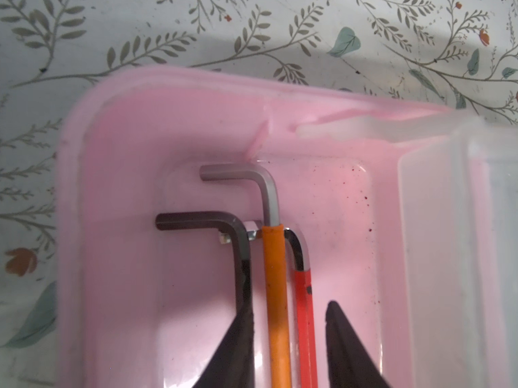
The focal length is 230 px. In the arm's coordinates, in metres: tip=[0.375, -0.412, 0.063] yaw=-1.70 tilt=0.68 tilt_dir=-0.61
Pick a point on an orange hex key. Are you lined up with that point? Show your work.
Orange hex key: pixel (276, 298)
Where the gripper would land if lowered vertically: (270, 298)
Gap right in the image ≈ 0.003 m
Gap up in the image ≈ -0.001 m
Image right, in the arm's axes = (cos(yaw), sin(yaw)) = (cos(-1.70), sin(-1.70)) = (-0.129, -0.992)
Image up, in the arm's axes = (-sin(yaw), cos(yaw)) = (0.992, -0.129)
Move = gap right × image right + gap up × image up = 0.003 × (-0.129, -0.992) + (-0.001) × (0.992, -0.129) = (-0.001, -0.003) m
Target = tip + move = (0.375, -0.412) + (-0.001, -0.003) = (0.374, -0.415) m
Distance to move = √((-0.001)² + (-0.003)²) = 0.003 m
Lined up (within 0.02 m)? 0.003 < 0.02, so yes
